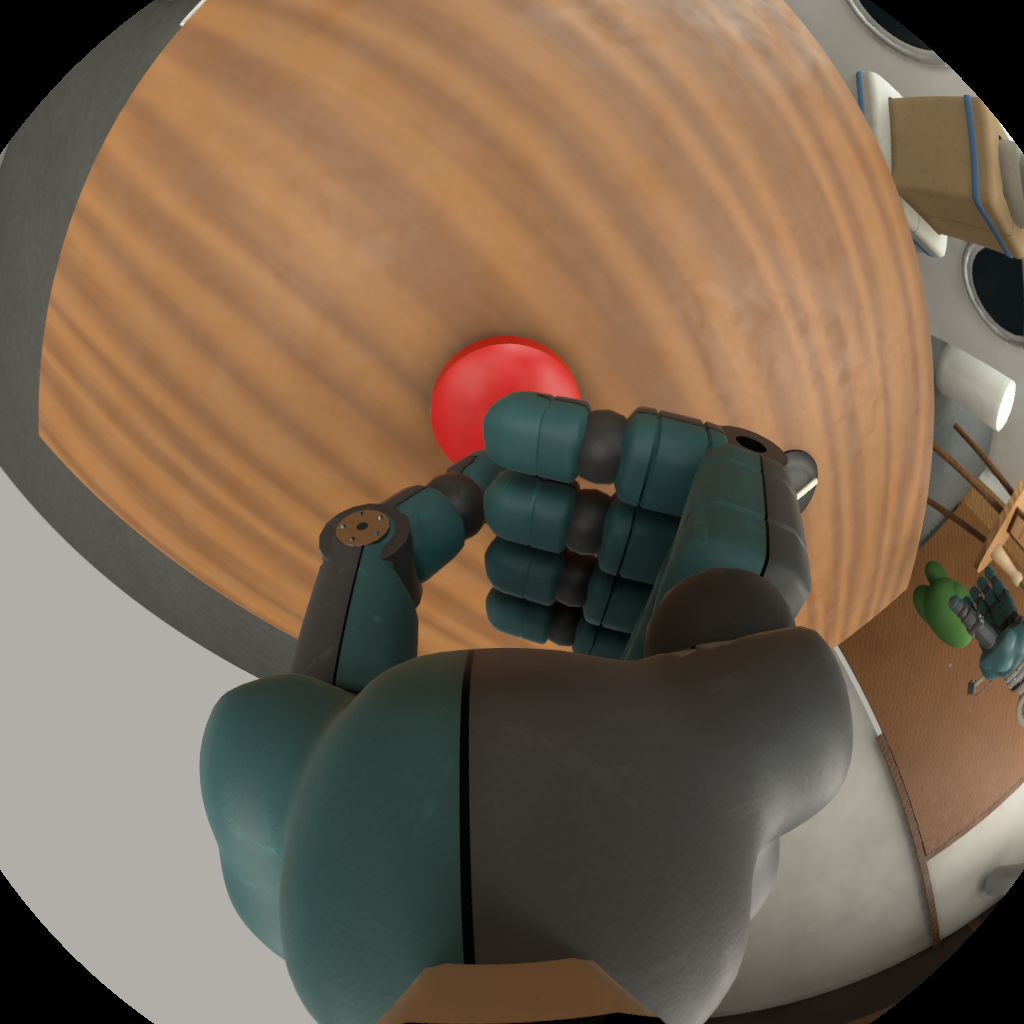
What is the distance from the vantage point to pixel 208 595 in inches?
61.30

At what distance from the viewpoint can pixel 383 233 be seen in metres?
0.166

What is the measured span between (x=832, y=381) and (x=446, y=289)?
0.320 metres

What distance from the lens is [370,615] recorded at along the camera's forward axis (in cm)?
9.0

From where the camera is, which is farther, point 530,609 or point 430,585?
point 430,585

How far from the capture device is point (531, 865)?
17 mm

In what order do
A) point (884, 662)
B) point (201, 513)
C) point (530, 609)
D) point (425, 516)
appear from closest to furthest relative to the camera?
point (425, 516) → point (530, 609) → point (201, 513) → point (884, 662)

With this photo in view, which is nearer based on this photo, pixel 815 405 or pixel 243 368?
pixel 243 368

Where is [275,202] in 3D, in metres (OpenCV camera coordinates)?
(-0.143, -0.187, 0.140)

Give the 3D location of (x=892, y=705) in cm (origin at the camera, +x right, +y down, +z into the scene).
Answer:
(270.4, 137.5, 141.9)

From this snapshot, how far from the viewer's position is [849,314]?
19.1 centimetres

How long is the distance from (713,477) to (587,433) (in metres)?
0.038

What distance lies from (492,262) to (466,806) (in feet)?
0.760

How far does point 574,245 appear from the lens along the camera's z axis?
0.587 feet

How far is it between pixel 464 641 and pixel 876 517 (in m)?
0.568

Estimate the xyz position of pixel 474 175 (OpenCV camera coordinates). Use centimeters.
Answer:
(-2.1, -18.7, 15.0)

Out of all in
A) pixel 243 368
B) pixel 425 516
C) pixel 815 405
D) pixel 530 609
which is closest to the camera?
pixel 425 516

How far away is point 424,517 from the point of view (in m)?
0.126

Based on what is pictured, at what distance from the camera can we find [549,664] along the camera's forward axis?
1.45 inches

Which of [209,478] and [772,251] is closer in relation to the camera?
[772,251]

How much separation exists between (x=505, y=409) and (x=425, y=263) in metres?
0.146

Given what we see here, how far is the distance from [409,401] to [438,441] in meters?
0.037

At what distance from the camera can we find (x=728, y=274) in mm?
186
